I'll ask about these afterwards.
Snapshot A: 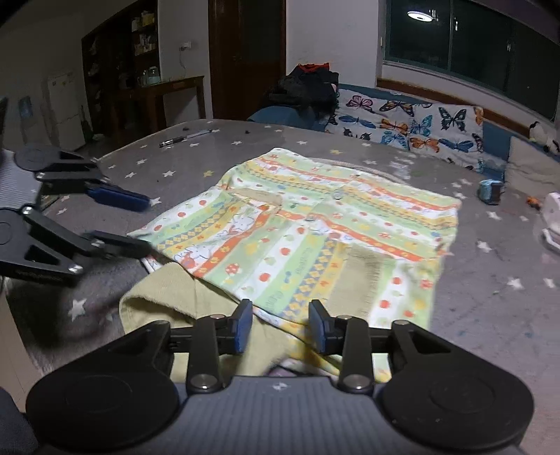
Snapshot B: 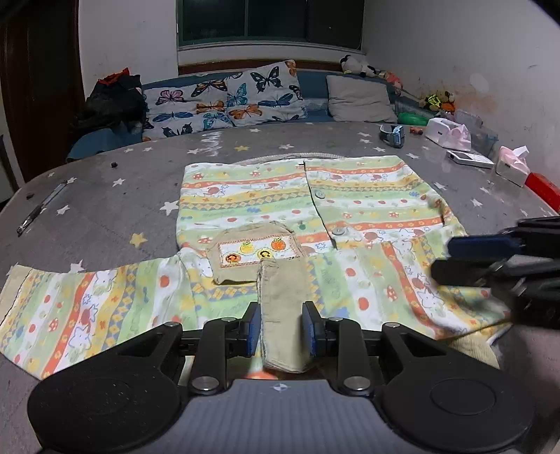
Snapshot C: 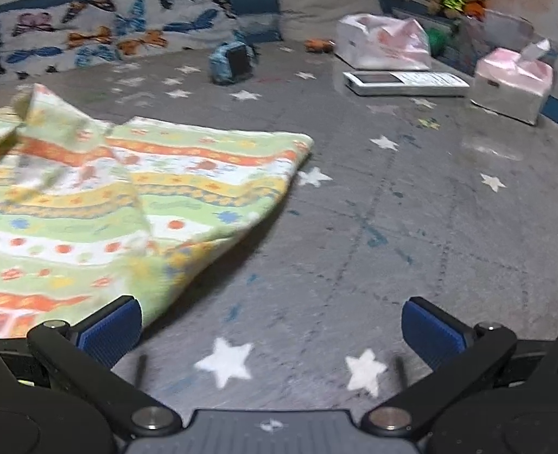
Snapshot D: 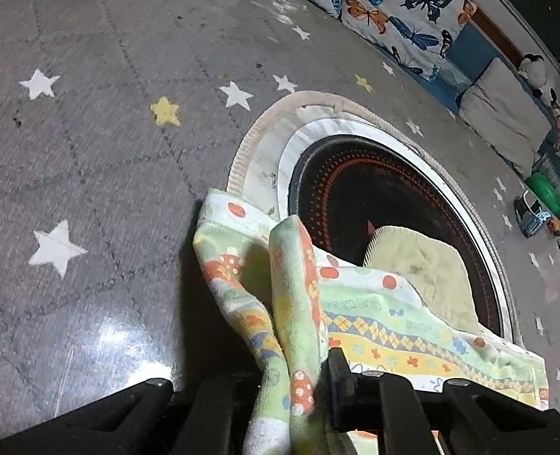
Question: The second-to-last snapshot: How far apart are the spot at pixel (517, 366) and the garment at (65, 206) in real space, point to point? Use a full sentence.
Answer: In the real scene, the spot at pixel (517, 366) and the garment at (65, 206) are separated by 0.9 ft, point to point.

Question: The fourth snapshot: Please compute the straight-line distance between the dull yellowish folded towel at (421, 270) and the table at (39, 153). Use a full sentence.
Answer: Taking depth into account, the dull yellowish folded towel at (421, 270) and the table at (39, 153) are 0.8 ft apart.

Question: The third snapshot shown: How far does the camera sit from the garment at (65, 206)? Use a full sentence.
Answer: The garment at (65, 206) lies at roughly 0.8 ft from the camera.

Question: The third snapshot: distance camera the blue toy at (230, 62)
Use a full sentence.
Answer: The distance from the camera to the blue toy at (230, 62) is 1.4 ft.

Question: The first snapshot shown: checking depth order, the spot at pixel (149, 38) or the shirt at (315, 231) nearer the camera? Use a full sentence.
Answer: Of the spot at pixel (149, 38) and the shirt at (315, 231), the one in front from the camera's view is the shirt at (315, 231).

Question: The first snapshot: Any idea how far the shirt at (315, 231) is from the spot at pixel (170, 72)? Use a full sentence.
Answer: The straight-line distance between the shirt at (315, 231) and the spot at pixel (170, 72) is 10.6 ft.

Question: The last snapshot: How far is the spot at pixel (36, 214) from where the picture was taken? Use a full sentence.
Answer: The spot at pixel (36, 214) is at a depth of 0.5 ft.

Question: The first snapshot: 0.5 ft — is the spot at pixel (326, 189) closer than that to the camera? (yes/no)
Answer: No.

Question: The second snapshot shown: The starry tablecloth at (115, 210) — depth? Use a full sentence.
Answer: The distance between the lens and the starry tablecloth at (115, 210) is 0.9 ft.

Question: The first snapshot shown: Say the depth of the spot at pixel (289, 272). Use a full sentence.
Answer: Relative to the camera, the spot at pixel (289, 272) sits at a depth of 0.7 ft.

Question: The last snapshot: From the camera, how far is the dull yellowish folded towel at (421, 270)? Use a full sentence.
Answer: The depth of the dull yellowish folded towel at (421, 270) is 0.9 ft.

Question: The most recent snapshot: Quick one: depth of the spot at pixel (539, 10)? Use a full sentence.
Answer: Relative to the camera, the spot at pixel (539, 10) sits at a depth of 7.0 ft.

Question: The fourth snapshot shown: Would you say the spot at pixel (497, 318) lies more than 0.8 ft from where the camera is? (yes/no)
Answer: Yes.

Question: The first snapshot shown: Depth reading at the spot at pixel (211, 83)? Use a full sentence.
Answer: Seen from the camera, the spot at pixel (211, 83) lies at a depth of 7.6 ft.

